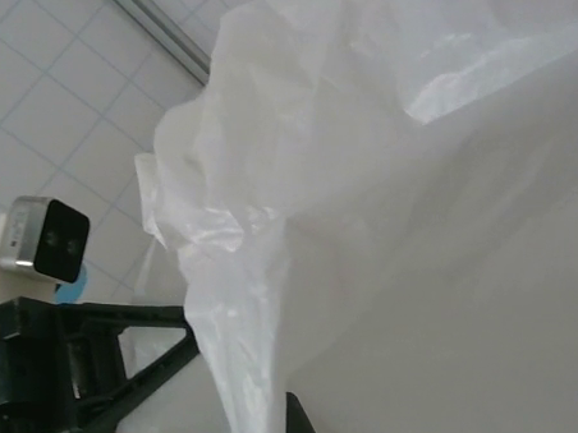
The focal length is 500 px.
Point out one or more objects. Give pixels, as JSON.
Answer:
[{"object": "plastic bag", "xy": [462, 212]}]

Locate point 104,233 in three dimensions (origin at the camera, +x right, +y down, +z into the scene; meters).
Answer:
(-0.254, 0.023, 0.674)

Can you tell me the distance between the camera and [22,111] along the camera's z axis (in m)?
0.617

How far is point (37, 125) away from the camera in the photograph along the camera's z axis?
2.058 feet

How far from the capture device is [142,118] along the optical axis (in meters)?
0.711

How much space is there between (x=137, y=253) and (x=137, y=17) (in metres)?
0.328

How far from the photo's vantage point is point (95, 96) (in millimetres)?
672

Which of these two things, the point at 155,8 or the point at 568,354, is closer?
the point at 568,354

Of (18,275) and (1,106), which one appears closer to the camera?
(18,275)

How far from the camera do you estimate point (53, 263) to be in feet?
0.865

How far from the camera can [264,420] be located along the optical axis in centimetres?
7.8

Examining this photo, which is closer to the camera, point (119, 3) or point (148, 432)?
point (148, 432)

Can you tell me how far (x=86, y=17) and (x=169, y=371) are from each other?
1.951ft

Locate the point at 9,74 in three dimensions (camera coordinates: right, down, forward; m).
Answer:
(-0.348, -0.177, 0.609)

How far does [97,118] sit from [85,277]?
0.713 ft

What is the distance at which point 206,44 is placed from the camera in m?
0.727

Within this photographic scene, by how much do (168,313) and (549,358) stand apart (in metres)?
0.172

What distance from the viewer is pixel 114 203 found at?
2.242 ft
